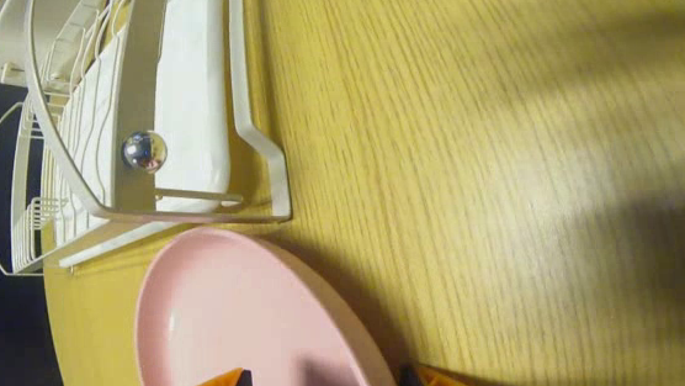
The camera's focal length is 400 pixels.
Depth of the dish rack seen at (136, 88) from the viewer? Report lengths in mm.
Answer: approximately 147 millimeters
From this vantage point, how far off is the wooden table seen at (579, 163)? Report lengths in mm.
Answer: approximately 113 millimeters
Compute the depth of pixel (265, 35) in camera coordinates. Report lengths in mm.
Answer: approximately 227 millimeters
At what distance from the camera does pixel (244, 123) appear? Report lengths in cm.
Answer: approximately 20.0 centimeters
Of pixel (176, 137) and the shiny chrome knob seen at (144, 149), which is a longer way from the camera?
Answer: pixel (176, 137)
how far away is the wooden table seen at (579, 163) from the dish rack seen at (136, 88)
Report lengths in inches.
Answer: approximately 6.6 inches
